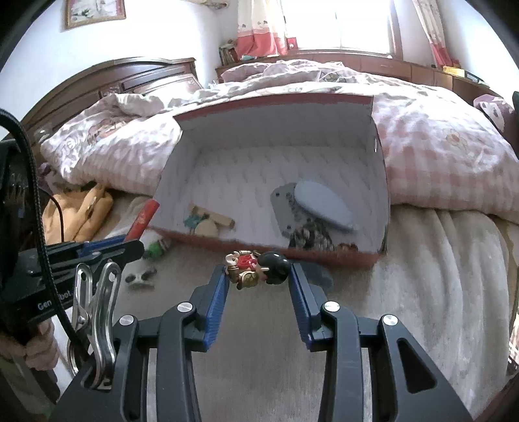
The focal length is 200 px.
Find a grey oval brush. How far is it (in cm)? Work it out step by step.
Position in the image: (321, 204)
Edges: (295, 185), (354, 223)
Size in pixels = √((354 − 295)² + (223 − 185)²) = 70 px
Actual size ≈ 7.6 cm
Distance = focal length × actual size ÷ size in pixels = 200 × 7.6 ÷ 70 = 21.7 cm
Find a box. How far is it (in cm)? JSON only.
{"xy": [275, 107], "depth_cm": 21.7}
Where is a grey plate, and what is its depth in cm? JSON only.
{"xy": [285, 211], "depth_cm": 22.8}
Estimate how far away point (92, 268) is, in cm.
9.4
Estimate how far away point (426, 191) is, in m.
0.185
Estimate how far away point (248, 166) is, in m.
0.280
